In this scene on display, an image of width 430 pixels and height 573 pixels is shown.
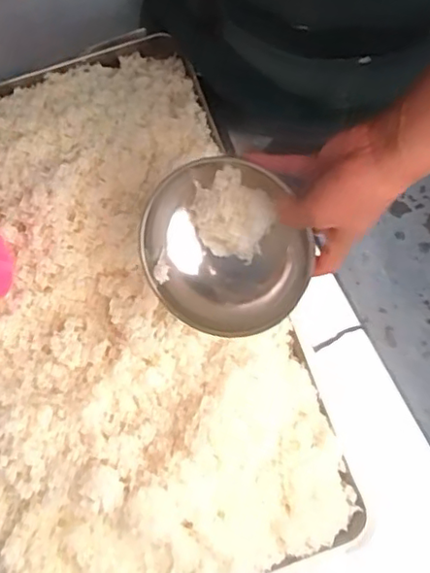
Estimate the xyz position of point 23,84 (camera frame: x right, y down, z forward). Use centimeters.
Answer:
(-22.2, -23.2, 64.4)

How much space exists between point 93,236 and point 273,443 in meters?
0.273

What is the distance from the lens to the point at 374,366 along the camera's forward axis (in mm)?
729

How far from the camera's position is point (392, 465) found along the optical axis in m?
0.739

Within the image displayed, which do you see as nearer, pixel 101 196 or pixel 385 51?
pixel 385 51

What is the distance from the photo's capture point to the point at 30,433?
58.3 cm

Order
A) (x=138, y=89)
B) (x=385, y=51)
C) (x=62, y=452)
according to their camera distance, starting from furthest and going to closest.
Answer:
(x=138, y=89) > (x=62, y=452) > (x=385, y=51)

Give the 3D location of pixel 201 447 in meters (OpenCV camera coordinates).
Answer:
(-0.015, 0.144, 0.588)

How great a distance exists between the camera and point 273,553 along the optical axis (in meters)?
0.644

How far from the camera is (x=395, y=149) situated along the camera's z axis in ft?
1.372

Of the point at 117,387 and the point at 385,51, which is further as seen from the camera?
the point at 117,387

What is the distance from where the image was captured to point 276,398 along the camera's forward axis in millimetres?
647

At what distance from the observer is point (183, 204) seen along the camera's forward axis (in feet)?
1.761

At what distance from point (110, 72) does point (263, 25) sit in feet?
1.061

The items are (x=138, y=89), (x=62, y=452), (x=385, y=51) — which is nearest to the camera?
(x=385, y=51)

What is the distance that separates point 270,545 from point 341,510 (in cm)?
8.0

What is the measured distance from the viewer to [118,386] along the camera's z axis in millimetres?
611

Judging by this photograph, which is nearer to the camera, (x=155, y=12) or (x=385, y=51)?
(x=385, y=51)

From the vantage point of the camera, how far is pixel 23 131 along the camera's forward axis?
613 mm

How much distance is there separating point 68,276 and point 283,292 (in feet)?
0.765

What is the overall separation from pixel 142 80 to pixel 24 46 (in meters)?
0.169

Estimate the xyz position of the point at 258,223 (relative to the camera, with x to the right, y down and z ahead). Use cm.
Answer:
(3.5, -5.4, 50.3)

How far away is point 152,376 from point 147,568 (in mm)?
176
